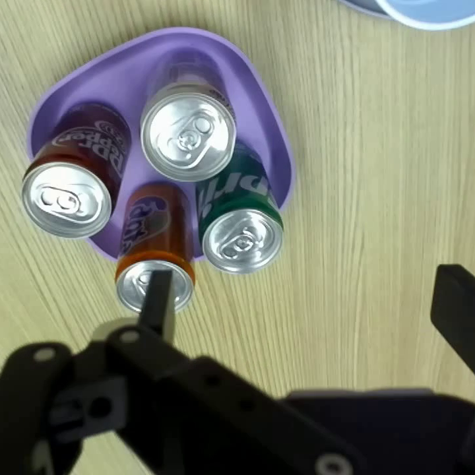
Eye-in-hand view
How wide does the hand have to open to take the silver can near (187, 114)?
~5.0 cm.
Now determine: the orange metal can near (154, 249) or the silver can near (187, 114), which is farther from the camera?
The orange metal can.
need distance the silver can near (187, 114) to the tray near (111, 80)
~11.6 cm.
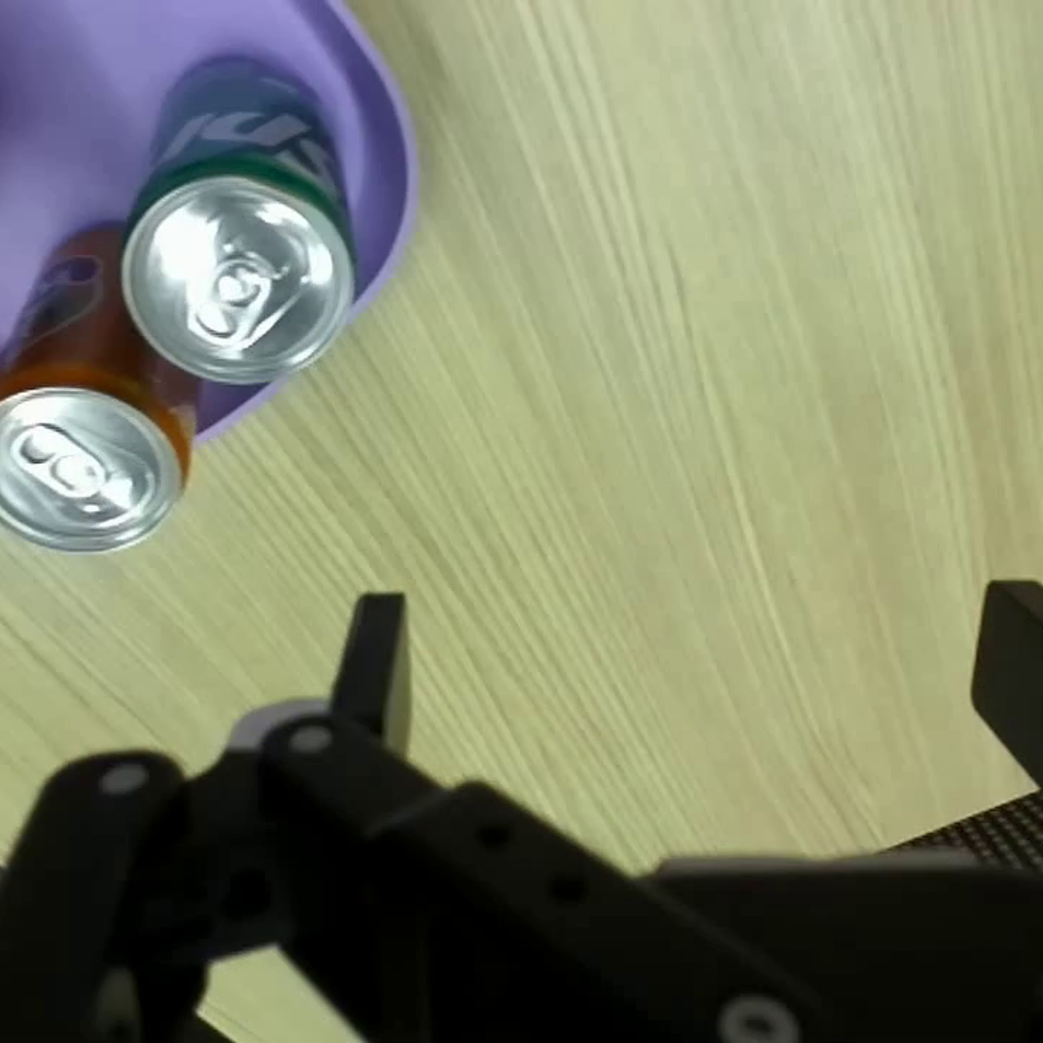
How wide does the hand have to open to take the green Sprite can?
~5.1 cm.
Now determine: the purple tray or the green Sprite can, which is farther from the camera?
The purple tray.
need distance the purple tray near (63, 67) to the green Sprite can near (236, 248)
~12.2 cm.
